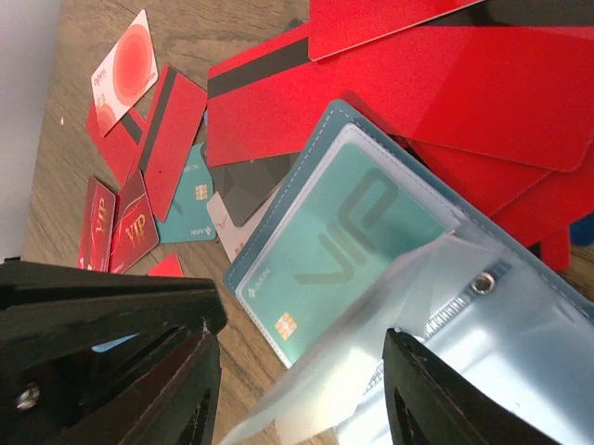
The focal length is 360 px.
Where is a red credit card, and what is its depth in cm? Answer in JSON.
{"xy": [135, 238], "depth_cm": 25.0}
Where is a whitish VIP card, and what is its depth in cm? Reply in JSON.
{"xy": [126, 73], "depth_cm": 25.4}
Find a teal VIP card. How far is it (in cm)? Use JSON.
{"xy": [345, 220], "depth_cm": 13.1}
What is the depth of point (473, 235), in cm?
10.5
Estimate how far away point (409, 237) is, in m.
0.116
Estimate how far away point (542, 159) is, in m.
0.099
